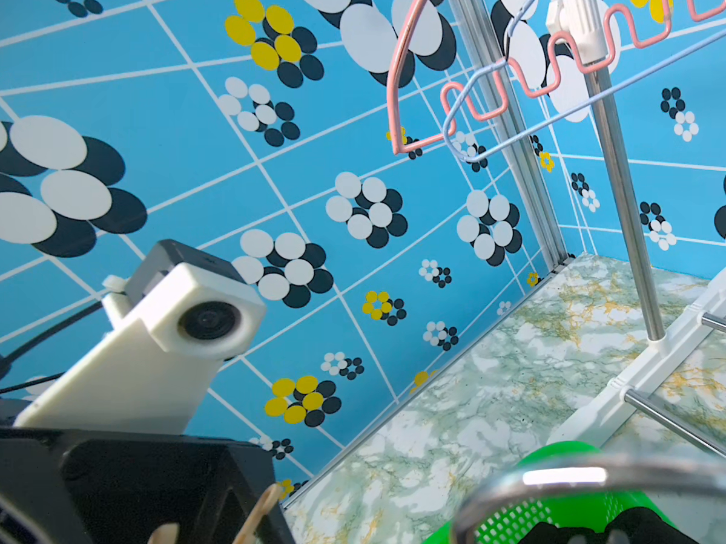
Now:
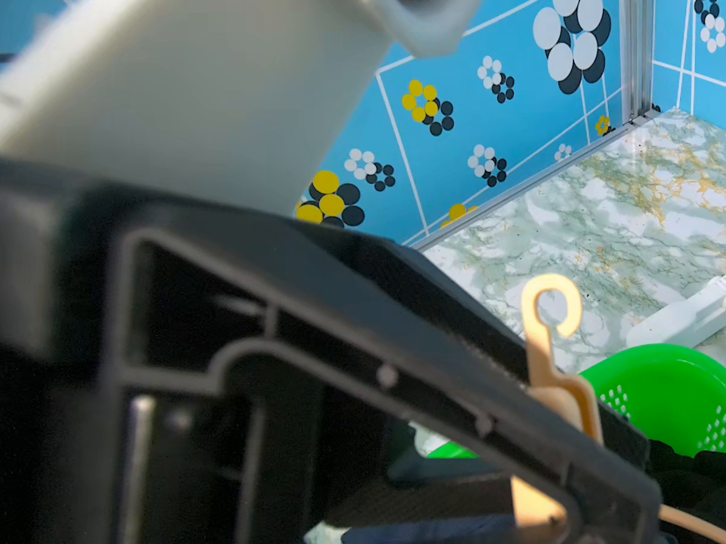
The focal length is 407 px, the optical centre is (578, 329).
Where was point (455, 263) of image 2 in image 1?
[417, 422]
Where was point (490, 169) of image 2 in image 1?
[443, 337]
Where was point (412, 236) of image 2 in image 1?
[385, 407]
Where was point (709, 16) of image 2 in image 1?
[584, 190]
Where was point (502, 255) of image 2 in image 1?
[454, 404]
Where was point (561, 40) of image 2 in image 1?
[481, 232]
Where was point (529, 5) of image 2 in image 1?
[450, 219]
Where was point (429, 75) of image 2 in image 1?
[381, 285]
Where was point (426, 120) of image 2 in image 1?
[383, 316]
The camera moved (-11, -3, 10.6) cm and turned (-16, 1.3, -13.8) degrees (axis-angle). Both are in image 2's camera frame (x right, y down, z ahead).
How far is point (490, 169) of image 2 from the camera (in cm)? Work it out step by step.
Same point in image 1: (443, 337)
Lens distortion: small, but non-square pixels can throw off triangulation
Depth by eye: about 64.9 cm
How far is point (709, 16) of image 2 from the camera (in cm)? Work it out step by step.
Same point in image 1: (584, 190)
Lens distortion: small, but non-square pixels can throw off triangulation
Depth by eye: about 57.2 cm
